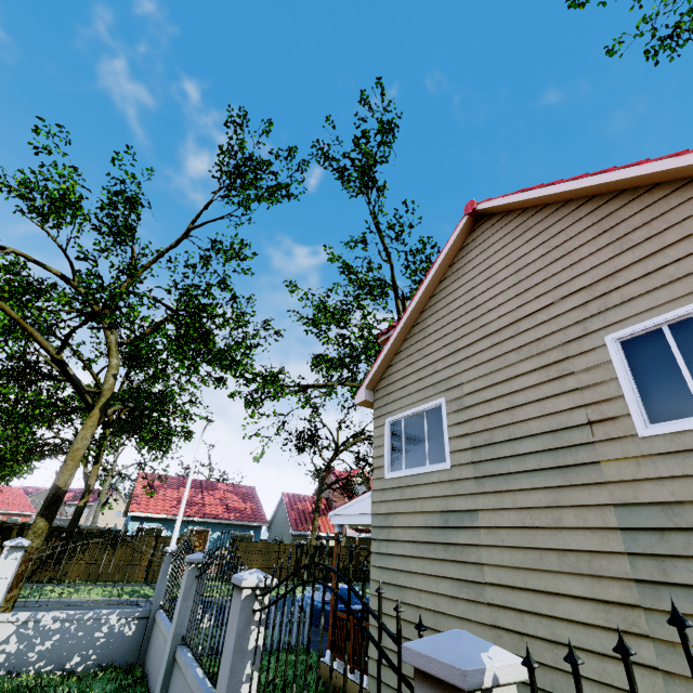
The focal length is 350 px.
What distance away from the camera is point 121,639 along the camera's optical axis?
8117 mm

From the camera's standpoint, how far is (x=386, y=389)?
898 centimetres

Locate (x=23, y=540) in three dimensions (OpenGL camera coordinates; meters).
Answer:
(-7.31, -4.40, -7.84)

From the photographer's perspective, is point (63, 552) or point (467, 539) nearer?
point (467, 539)

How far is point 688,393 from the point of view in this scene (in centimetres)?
393

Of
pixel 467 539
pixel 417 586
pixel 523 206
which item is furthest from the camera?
pixel 523 206

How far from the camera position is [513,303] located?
631 centimetres

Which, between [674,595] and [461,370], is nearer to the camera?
[674,595]

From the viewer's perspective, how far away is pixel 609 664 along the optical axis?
3775 millimetres

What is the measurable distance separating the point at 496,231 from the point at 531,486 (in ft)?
16.4

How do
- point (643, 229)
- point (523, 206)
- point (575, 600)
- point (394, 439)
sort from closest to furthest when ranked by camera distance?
point (575, 600)
point (643, 229)
point (523, 206)
point (394, 439)

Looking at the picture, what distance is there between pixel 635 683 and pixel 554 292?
5.46 meters

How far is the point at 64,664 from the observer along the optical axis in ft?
24.7

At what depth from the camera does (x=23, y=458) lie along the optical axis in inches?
741

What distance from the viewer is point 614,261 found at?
16.4 feet

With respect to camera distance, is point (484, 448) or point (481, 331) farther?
point (481, 331)

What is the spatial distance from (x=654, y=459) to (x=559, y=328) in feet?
7.05

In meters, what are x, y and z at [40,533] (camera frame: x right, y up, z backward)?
(-8.77, -5.36, -9.94)

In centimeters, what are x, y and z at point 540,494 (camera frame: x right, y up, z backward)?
(276, -210, -492)

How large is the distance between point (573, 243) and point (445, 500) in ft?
16.1

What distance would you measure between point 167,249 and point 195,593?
12339 millimetres

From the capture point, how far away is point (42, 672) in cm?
731

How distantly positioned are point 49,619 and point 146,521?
2101 cm
